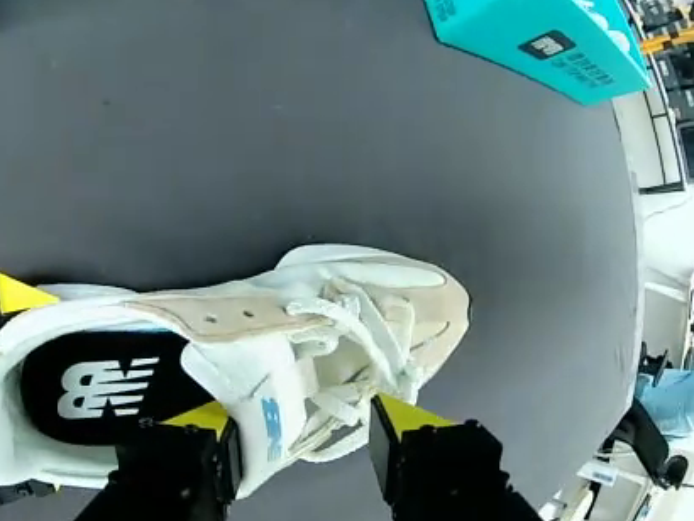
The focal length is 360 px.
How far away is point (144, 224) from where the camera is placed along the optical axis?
184 mm

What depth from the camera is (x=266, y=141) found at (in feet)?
0.72

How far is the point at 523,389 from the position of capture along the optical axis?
0.35m

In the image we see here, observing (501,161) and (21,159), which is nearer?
(21,159)

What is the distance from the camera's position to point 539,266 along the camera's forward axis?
36.0 cm

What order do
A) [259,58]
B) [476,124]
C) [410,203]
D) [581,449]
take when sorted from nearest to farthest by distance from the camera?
[259,58], [410,203], [476,124], [581,449]

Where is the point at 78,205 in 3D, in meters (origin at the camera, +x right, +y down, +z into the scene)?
(-0.156, -0.033, 0.164)

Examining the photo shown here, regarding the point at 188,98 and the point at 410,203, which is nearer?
the point at 188,98

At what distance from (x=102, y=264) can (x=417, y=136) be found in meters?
0.25

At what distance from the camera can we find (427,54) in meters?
0.29

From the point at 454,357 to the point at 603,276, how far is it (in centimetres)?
36.8

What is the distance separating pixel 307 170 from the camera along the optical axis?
23.2cm

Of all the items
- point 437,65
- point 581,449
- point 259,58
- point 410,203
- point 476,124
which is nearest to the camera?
point 259,58

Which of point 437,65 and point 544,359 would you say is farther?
point 544,359

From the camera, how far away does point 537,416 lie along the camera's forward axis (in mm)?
375

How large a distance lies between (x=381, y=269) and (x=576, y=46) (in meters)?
0.35

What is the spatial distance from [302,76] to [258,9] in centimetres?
6.8

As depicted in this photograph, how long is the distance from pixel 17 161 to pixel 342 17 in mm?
266

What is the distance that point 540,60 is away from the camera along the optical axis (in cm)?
32.2

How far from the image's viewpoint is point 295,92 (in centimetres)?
22.8

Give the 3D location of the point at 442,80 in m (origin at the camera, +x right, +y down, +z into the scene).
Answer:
(0.093, -0.168, 0.295)

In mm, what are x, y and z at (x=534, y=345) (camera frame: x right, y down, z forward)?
(216, 96, 359)

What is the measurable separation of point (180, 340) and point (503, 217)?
0.996ft
